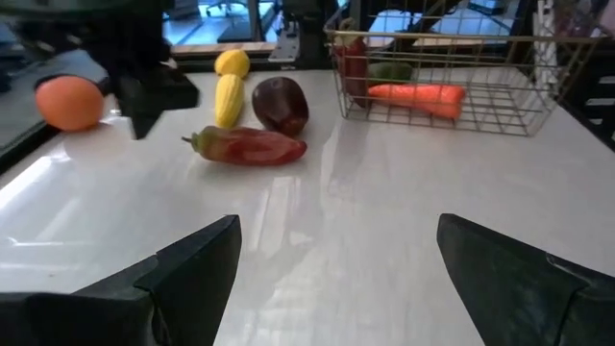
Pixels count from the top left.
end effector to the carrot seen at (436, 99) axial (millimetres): 307
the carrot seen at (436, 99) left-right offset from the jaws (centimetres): 15 to the right
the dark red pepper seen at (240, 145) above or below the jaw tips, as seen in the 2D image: above
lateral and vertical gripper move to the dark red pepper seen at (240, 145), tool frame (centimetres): 9 to the left / 3 down
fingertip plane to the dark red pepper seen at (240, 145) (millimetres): 242
